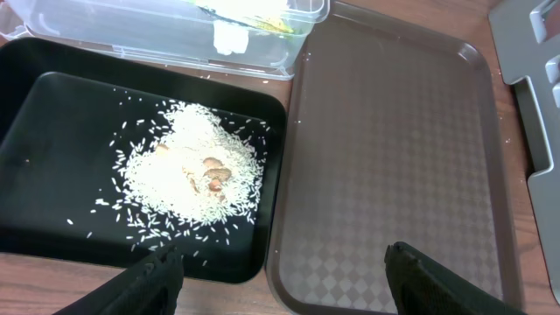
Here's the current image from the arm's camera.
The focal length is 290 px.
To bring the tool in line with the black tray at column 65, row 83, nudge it left.
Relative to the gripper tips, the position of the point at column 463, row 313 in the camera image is lower.
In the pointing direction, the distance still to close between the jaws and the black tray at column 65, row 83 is 22.8 centimeters.
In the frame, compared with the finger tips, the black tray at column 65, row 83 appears higher.
